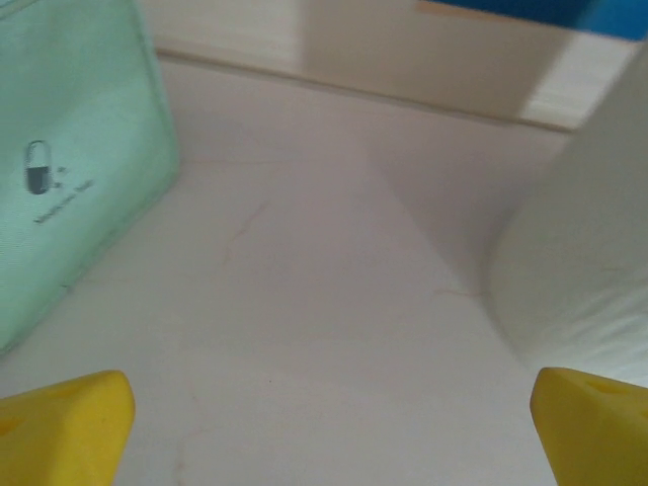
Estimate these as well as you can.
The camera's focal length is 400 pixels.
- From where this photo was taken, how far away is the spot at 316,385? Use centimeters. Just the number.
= 34.4
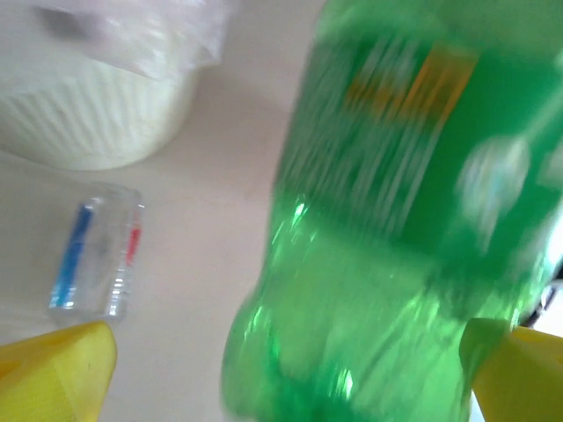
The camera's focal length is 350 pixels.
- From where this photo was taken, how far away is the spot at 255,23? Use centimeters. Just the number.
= 46.7
